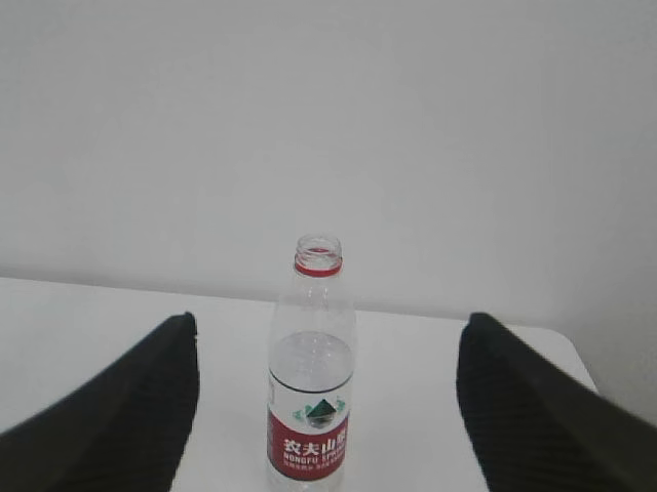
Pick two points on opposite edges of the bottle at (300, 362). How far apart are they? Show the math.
Real size ≈ 5.8 cm
Edge pixels: (269, 362), (354, 364)
Size in pixels = sqrt((354 - 269)^2 + (364 - 362)^2) = 85 px
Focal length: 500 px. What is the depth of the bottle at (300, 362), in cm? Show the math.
Depth = focal length * real size / size in pixels = 500 * 5.8 / 85 = 34.1 cm
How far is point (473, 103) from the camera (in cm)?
51.1
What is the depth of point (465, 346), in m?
0.115
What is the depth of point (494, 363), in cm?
9.8
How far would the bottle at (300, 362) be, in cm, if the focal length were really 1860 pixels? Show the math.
Depth = focal length * real size / size in pixels = 1860 * 5.8 / 85 = 126.9 cm
